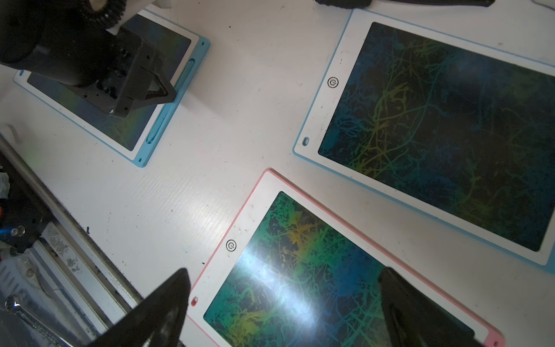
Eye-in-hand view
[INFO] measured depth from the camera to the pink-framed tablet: 8 inches.
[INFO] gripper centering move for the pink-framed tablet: 0 inches right; 5 inches down.
